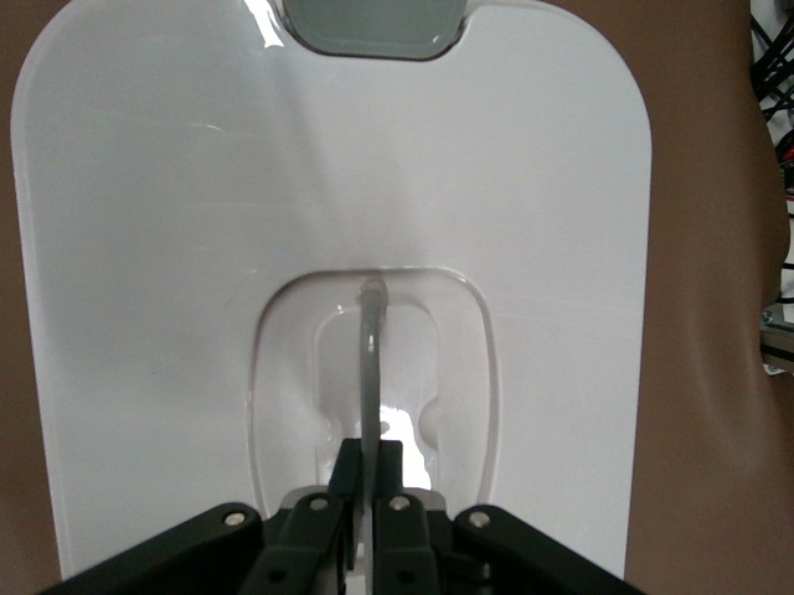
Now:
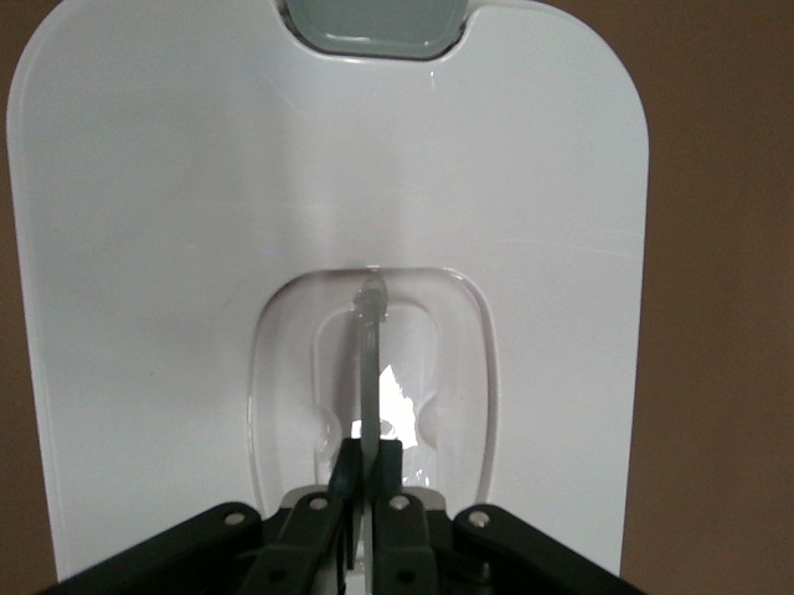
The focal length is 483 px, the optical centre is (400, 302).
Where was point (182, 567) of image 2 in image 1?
on the gripper
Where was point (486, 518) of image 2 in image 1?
on the gripper
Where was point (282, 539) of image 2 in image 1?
on the gripper
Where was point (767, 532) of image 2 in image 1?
[714, 551]
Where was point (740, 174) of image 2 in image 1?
hidden
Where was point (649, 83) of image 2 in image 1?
hidden
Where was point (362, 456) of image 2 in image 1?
on the gripper
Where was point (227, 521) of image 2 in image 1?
on the gripper
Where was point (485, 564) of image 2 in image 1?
on the gripper
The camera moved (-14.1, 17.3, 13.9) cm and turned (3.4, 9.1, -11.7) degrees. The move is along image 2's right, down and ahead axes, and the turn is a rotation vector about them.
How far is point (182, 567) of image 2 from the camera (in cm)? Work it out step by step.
In image 1: it moves with the camera, so can't triangulate
Depth by eye ≈ 9.6 cm
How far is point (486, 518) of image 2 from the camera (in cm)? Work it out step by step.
In image 1: it moves with the camera, so can't triangulate
Depth by eye ≈ 10.9 cm
